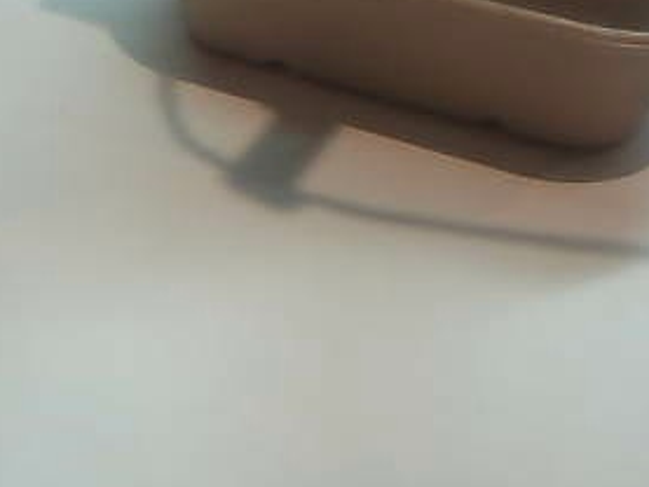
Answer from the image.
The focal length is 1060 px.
Find the depth of the point at (22, 8).
358 millimetres.
Tell me how far it is between the point at (256, 359) and the point at (22, 8).
173 millimetres.
The point at (645, 321) from the point at (162, 247), distance?
126 millimetres.
Depth reading at the point at (310, 85)?
340 millimetres.
Where along the depth axis is the point at (645, 321), counting from the camera?
276 millimetres.
From where this photo was taken, how far away is the point at (554, 403)?
253 millimetres.
Let me know the depth of the point at (256, 359).
254 millimetres.
Estimate the camera's range to the point at (55, 228).
280 millimetres.
